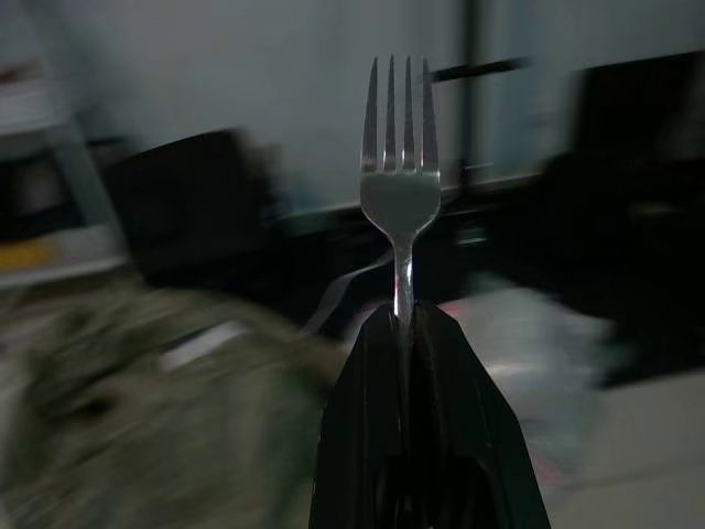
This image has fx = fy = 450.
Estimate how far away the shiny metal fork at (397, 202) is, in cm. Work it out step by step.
True span ≈ 2.1 cm
Endpoints: (361, 202), (440, 202)
Span in pixels = 440 − 361 = 79 px
Depth = focal length × true span ÷ span in pixels = 450 × 2.1 ÷ 79 = 12.0 cm
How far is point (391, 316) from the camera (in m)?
0.093
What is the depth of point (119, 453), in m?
0.541
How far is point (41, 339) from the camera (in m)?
0.629
